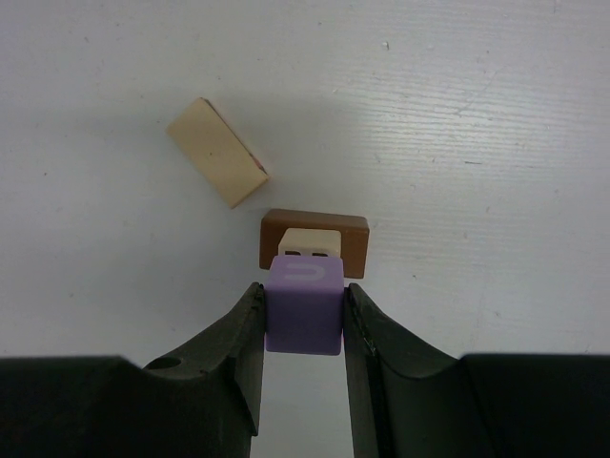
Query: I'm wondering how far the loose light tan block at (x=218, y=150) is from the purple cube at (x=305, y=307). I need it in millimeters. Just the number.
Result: 119
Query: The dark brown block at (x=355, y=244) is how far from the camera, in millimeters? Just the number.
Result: 204
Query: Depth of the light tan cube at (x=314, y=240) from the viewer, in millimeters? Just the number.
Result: 183
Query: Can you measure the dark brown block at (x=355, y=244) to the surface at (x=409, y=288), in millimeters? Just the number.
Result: 60
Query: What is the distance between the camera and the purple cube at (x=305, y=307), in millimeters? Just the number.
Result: 133
